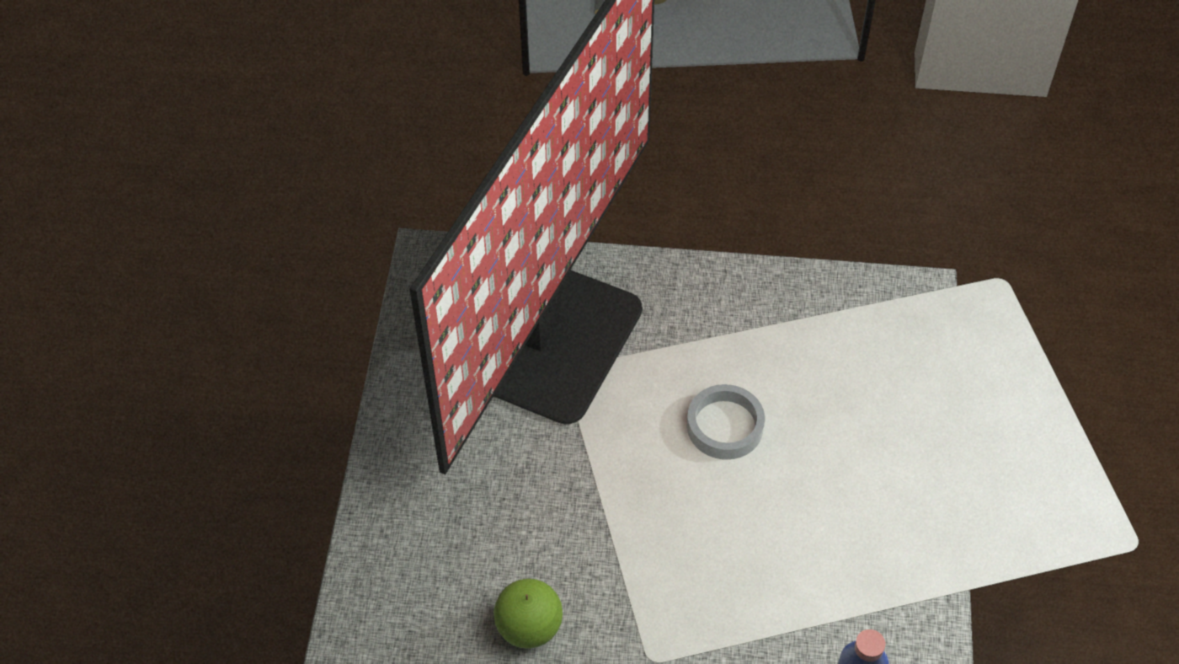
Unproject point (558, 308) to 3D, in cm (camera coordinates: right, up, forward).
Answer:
(-4.0, 3.0, 204.3)

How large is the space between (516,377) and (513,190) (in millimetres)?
385

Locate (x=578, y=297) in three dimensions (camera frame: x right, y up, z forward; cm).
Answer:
(-1.5, 4.5, 208.6)

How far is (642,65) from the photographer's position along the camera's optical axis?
6.443ft

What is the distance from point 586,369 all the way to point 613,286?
0.455 feet

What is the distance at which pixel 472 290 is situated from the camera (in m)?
1.684

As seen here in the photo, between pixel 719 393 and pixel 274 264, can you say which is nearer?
pixel 719 393

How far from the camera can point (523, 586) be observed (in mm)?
1780

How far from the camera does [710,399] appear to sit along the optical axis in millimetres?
1992

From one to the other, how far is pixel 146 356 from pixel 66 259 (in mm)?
309

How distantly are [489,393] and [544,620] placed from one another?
0.278 metres

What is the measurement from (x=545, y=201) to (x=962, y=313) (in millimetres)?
621

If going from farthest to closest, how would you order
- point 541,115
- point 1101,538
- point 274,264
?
1. point 274,264
2. point 1101,538
3. point 541,115

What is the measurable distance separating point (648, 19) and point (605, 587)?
0.683m

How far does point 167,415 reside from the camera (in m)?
2.965

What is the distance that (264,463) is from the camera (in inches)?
114.34

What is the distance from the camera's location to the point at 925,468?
6.379 feet

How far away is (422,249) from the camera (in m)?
2.149

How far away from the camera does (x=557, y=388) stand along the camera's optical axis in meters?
2.004

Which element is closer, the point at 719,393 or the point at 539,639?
the point at 539,639

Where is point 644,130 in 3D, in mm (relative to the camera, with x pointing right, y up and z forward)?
(72, 265, 2079)

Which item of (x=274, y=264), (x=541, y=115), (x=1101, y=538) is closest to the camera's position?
(x=541, y=115)
